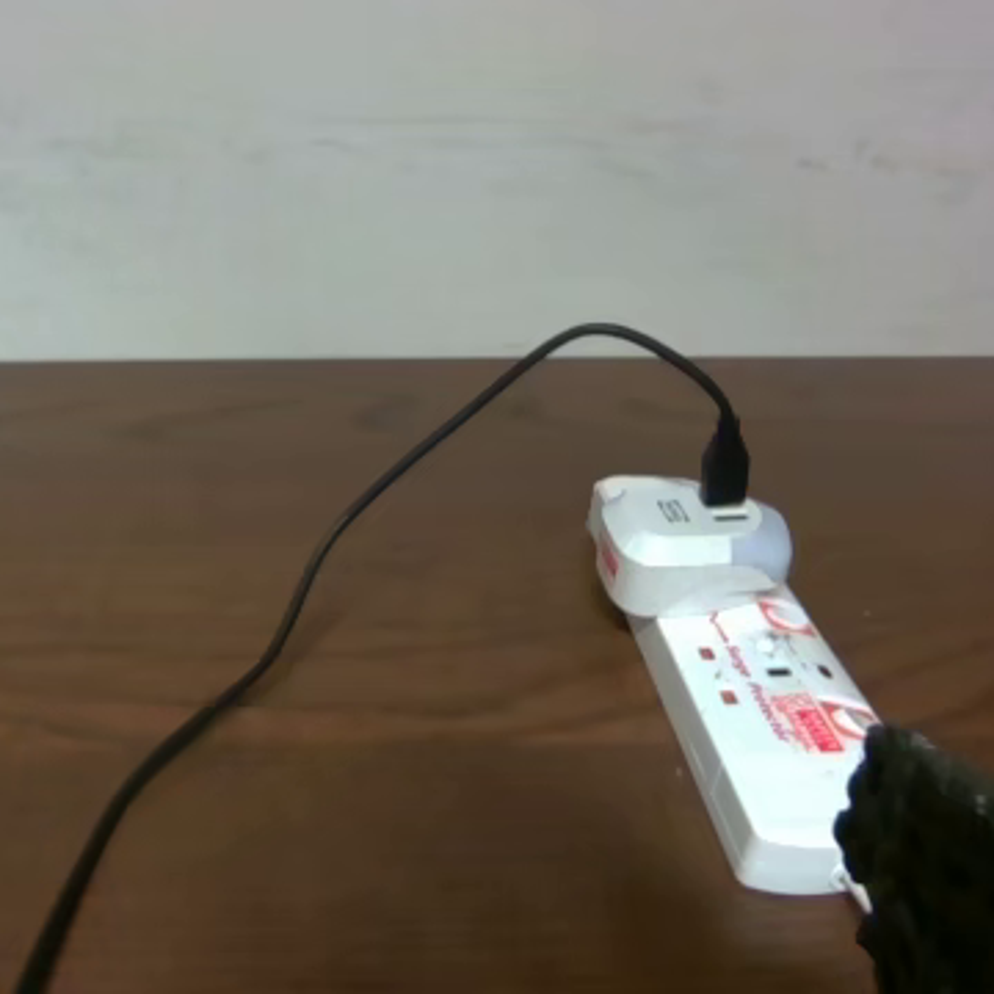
The width of the socket is 2.5 inches.
In the depth comparison of the charger and the socket, the closer one is the socket.
The distance separating the charger located at x=724, y=465 and the socket located at x=757, y=710 is roughly 3.8 inches.
